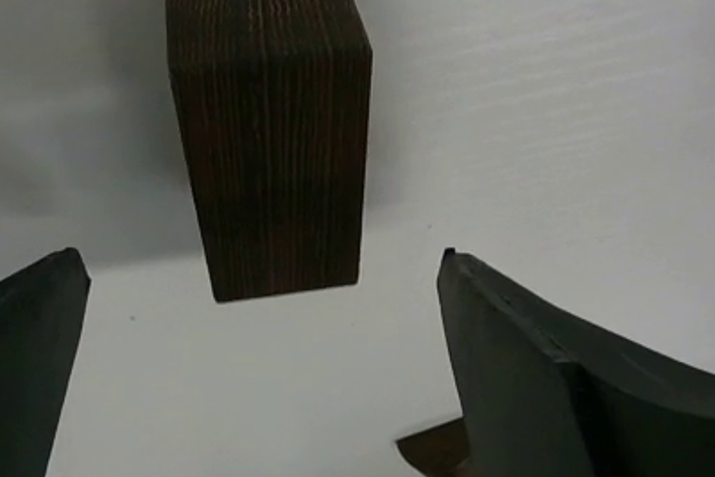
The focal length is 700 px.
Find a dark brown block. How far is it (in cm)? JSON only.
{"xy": [269, 49], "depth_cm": 10.1}
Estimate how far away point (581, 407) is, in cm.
7.5
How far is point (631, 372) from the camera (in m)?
0.08
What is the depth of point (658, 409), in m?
0.06
